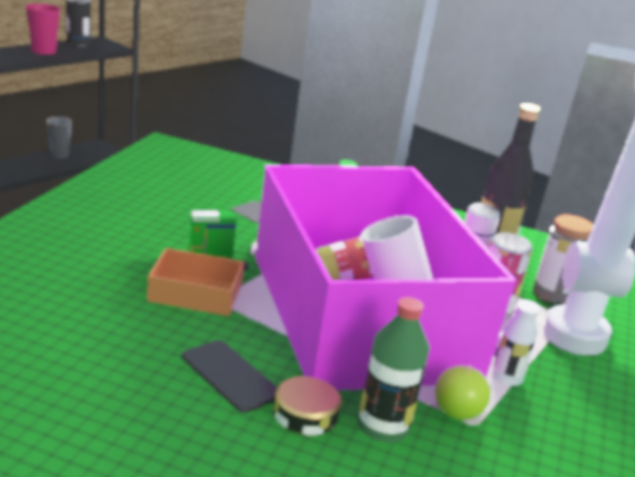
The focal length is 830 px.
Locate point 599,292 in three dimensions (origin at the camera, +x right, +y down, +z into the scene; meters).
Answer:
(0.422, 0.083, 1.268)

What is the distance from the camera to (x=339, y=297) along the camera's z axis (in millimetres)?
1056

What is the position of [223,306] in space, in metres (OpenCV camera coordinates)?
(-0.143, 0.105, 1.255)

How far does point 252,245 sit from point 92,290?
30.9cm

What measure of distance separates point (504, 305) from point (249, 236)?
538mm

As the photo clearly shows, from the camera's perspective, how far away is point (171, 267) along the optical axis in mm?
1344

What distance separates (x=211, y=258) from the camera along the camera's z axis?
1329mm

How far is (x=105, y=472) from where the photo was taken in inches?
36.51

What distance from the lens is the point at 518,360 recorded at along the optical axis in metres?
1.179

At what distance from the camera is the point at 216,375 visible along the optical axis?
3.636 feet

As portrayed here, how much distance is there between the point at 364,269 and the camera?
1.309 meters

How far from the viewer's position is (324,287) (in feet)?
3.476

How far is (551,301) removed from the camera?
1429 mm

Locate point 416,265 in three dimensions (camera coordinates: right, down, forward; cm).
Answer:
(13.9, 3.9, 118.4)

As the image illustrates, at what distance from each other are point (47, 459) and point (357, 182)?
2.320ft
